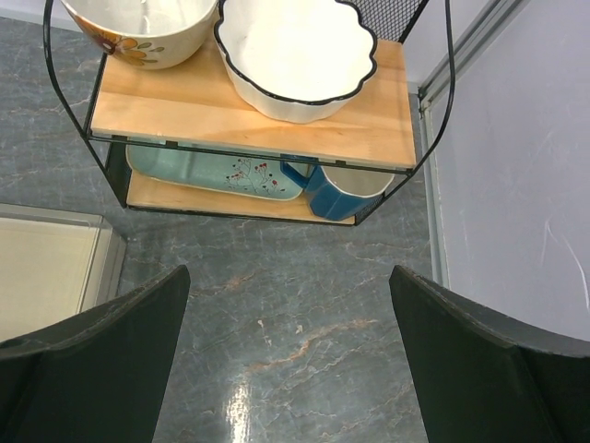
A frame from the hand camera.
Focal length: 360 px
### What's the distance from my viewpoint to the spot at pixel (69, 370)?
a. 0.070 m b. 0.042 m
a.

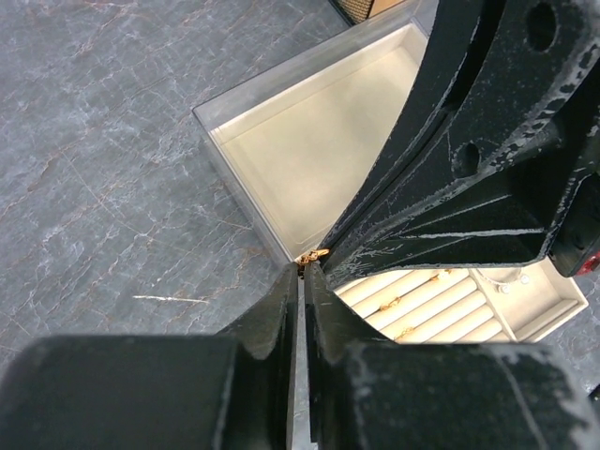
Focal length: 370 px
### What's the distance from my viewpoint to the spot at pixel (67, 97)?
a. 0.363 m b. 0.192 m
a.

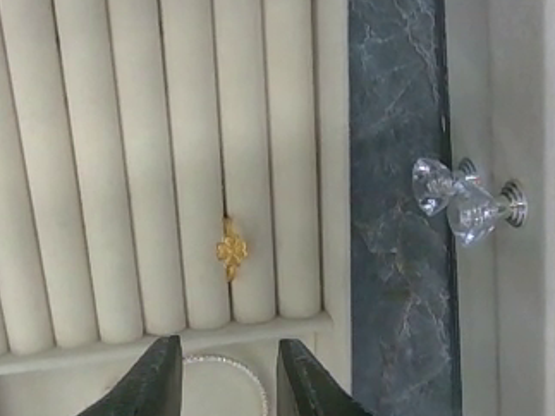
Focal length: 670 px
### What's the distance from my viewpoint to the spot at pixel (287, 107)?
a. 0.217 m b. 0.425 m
a.

